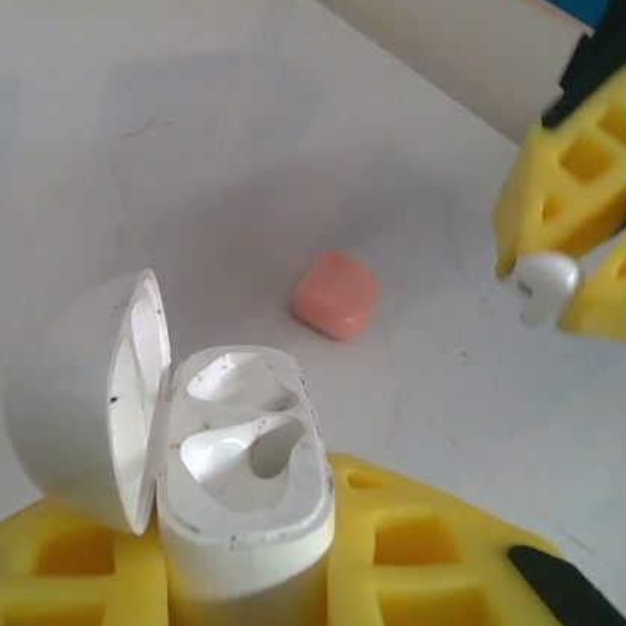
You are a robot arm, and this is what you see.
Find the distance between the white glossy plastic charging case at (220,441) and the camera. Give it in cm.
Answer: It's about 7.2 cm away.
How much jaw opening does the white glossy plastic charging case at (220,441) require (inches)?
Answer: Just about 1.6 in.
